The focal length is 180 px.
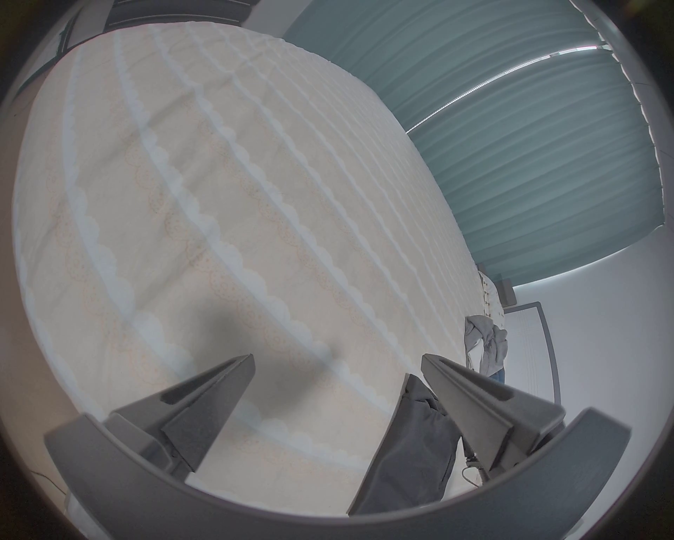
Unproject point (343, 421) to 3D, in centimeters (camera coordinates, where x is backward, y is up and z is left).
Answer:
(-15.0, -15.2, -0.8)

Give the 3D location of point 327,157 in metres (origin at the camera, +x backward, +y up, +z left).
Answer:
(-0.251, 0.171, 0.013)

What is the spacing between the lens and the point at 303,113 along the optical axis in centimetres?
24.7

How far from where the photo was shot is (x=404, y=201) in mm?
413

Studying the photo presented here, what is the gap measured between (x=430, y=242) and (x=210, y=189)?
1.631 ft

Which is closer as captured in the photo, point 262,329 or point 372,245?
point 262,329

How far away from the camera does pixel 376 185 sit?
13.13 inches

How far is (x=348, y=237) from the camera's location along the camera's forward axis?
23.1 centimetres

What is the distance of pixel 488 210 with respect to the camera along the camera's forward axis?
1.172 metres

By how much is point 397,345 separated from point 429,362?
0.175 meters

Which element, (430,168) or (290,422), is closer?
(290,422)

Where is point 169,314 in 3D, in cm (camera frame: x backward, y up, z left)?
(-9.1, -2.9, 10.8)

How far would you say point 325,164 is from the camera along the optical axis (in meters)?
0.243

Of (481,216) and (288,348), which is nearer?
(288,348)

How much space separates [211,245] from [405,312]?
0.887ft

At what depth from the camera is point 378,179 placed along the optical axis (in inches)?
13.81

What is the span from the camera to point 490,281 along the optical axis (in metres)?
1.140

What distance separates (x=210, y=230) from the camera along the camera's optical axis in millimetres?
124

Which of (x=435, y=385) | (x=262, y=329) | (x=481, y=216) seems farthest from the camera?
(x=481, y=216)

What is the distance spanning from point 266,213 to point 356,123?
1.339 feet

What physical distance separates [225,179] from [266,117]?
131mm

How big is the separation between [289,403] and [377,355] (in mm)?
120

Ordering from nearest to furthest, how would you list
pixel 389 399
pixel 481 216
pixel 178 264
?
pixel 178 264
pixel 389 399
pixel 481 216
